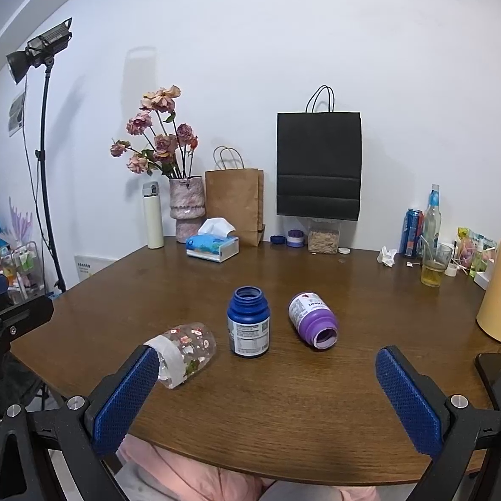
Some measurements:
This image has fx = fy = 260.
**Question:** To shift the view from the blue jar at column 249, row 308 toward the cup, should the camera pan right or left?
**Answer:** right

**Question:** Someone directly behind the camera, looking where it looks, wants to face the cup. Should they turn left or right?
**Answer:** right

